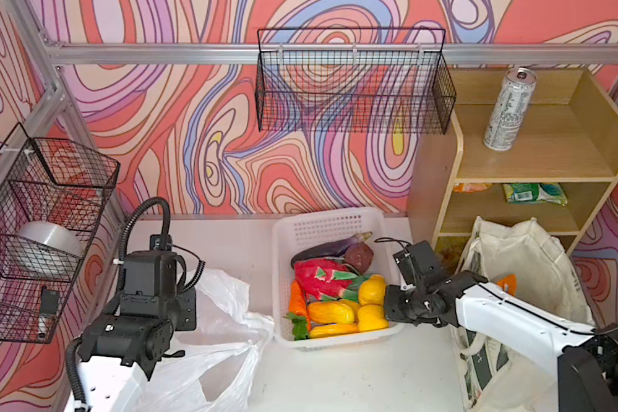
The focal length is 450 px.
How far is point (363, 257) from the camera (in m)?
1.051
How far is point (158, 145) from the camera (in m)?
1.108
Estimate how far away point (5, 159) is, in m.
0.794
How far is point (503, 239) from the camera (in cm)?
89.5
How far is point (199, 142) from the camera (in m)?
1.113
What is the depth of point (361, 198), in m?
1.257
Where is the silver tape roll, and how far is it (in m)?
(55, 234), 0.749 m
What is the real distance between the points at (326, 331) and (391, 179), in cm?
48.0
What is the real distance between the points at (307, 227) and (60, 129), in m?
0.589
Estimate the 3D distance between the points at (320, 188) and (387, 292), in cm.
47.8
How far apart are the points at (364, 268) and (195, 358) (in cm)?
46.3
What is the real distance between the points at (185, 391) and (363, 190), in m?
0.741
